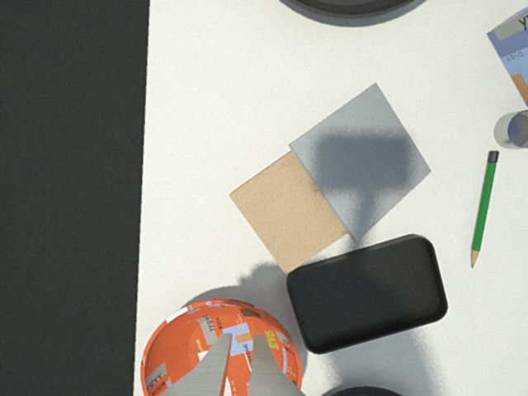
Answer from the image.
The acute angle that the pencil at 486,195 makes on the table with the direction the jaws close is 86°.
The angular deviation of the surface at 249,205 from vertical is 90°.
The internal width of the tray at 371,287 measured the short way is 77 millimeters.
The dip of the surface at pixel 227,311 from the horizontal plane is 38°.
